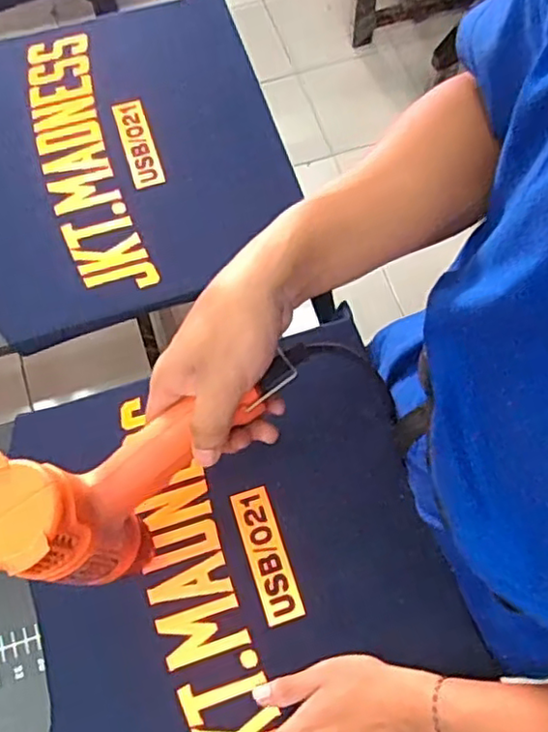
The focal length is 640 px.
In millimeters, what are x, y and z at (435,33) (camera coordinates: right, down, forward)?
(522, -1067, 2095)

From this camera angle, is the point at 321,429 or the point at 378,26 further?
the point at 378,26

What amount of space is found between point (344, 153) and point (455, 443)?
165.2cm

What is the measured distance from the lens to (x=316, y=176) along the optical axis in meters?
1.84

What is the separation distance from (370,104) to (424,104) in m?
1.75

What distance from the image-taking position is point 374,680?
486 millimetres

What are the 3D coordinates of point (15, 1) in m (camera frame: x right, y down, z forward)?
(-0.336, -0.475, 0.874)

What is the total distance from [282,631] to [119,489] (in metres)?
0.24

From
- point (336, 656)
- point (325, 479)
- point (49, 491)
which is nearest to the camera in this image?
point (49, 491)

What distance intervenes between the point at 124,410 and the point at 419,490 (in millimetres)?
293

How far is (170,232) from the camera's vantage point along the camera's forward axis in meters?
0.71

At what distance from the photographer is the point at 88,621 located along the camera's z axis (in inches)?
21.83

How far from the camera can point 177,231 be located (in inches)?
28.10

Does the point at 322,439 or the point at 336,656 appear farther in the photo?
the point at 322,439

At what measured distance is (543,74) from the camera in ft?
1.03

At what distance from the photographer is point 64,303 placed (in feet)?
2.23

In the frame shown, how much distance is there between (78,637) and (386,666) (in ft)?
0.86

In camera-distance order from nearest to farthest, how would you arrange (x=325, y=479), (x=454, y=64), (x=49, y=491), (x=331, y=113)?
(x=49, y=491), (x=325, y=479), (x=454, y=64), (x=331, y=113)

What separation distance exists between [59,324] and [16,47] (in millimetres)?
398

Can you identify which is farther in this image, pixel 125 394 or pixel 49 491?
pixel 125 394

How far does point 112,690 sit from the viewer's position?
533mm

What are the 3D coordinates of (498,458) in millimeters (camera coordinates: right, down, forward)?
(138, 57, 388)

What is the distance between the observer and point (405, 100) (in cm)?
208.6
